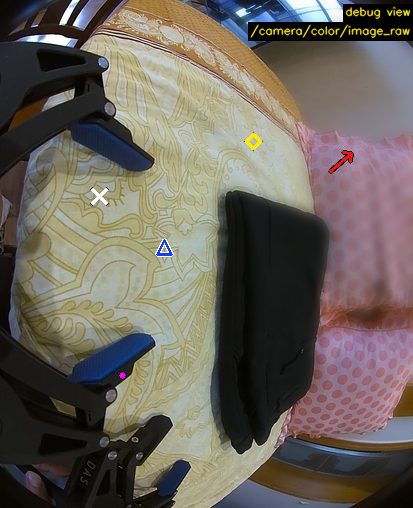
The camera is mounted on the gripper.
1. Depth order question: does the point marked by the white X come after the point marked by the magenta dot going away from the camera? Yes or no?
Yes
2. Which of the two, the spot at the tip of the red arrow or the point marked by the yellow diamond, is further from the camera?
The spot at the tip of the red arrow sits farther back.
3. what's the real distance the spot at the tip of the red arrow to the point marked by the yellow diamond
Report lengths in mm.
The distance is about 321 mm.
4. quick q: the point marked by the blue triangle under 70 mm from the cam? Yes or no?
No
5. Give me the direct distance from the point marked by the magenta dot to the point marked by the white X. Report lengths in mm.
~94 mm
